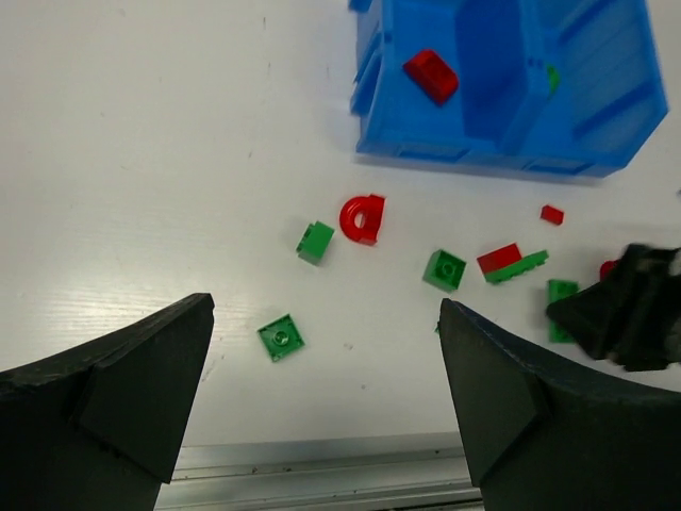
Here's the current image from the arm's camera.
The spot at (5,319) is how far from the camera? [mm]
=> 337 mm
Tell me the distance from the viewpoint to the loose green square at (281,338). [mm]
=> 378 mm
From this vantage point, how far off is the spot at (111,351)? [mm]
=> 91 mm
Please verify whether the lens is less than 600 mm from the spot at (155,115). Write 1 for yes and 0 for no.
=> 1
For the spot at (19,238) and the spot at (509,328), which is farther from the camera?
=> the spot at (509,328)
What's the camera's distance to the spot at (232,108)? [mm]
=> 421 mm
